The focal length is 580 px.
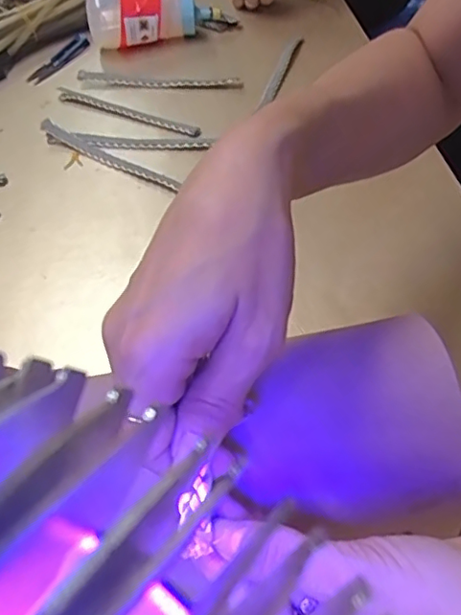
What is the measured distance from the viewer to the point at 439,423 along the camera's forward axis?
253mm

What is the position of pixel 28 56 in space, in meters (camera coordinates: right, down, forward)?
(-0.250, -0.310, 0.710)

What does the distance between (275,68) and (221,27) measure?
127 mm

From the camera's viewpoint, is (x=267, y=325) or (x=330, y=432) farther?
(x=330, y=432)

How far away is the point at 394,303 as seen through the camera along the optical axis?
0.420 meters

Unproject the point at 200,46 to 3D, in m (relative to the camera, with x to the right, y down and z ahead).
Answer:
(-0.036, -0.315, 0.692)

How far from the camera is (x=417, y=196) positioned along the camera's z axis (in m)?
0.469

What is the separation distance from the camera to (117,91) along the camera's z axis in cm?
64.1

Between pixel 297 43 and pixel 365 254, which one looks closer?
pixel 365 254

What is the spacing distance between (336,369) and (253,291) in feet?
0.263

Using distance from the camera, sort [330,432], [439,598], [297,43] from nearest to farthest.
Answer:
[439,598] → [330,432] → [297,43]

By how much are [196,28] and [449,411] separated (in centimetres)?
60.5

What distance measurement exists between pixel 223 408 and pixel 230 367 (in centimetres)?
1.5

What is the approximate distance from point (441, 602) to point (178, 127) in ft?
1.641

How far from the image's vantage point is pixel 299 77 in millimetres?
624

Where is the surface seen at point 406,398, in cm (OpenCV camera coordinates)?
(7.8, 4.0, 25.5)

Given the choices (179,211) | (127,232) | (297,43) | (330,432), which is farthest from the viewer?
(297,43)

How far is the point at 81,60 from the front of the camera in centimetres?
69.2

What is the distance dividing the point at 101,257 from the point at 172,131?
0.558 ft

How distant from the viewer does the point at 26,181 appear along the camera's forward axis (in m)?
0.564

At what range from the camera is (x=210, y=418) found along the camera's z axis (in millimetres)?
206

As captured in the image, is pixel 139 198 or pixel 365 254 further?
pixel 139 198

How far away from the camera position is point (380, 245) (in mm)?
448
